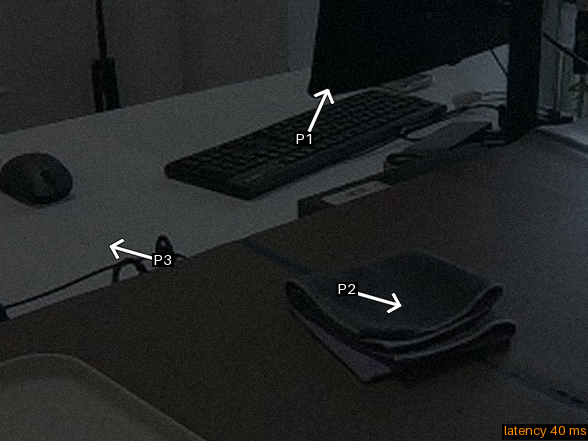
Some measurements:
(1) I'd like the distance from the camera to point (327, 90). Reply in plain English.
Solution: About 107.7 centimetres from the camera.
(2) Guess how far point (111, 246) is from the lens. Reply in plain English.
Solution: Looks like 108.8 centimetres.
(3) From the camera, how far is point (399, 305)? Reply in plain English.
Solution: About 68.2 centimetres.
